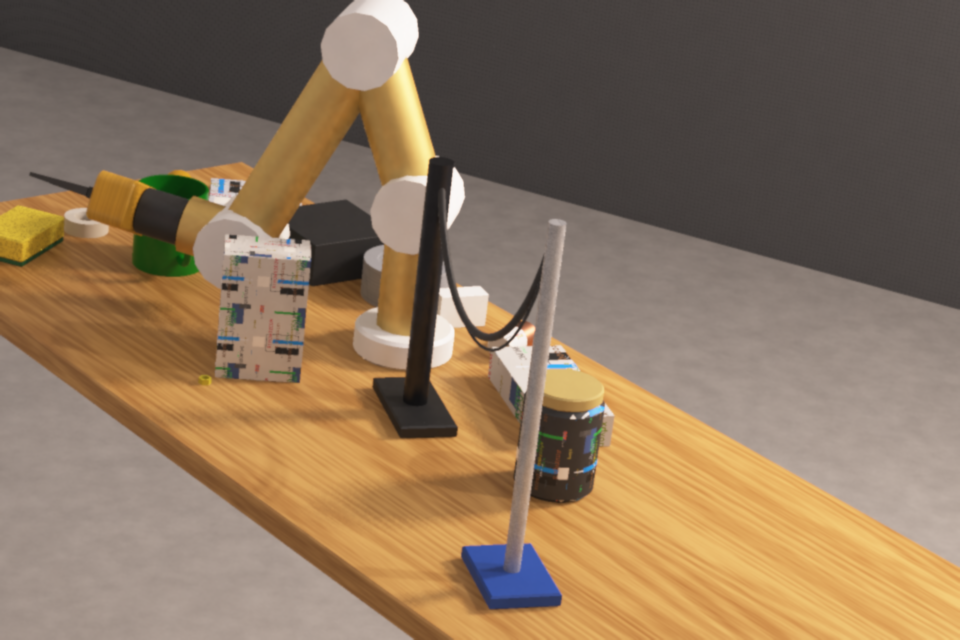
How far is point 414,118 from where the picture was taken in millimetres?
2728

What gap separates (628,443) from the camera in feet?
8.842

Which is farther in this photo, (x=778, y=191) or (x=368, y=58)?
(x=778, y=191)

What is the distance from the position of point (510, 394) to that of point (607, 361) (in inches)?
84.24

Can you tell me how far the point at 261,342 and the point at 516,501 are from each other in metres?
0.501

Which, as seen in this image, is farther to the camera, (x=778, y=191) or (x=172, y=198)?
(x=778, y=191)

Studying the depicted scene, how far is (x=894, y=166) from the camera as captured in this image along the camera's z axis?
5301mm

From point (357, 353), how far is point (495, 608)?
1.934 ft

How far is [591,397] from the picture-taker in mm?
2505

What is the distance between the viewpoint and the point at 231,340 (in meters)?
2.716

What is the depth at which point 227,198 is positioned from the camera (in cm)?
321.6

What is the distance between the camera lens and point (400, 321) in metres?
2.805

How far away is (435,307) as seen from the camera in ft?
8.681

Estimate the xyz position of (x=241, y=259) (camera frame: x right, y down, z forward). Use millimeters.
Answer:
(-265, -67, 2677)

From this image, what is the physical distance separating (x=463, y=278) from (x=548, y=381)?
2.663m

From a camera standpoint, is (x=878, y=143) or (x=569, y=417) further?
(x=878, y=143)

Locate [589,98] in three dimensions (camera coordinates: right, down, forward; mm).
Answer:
(254, -513, 5580)
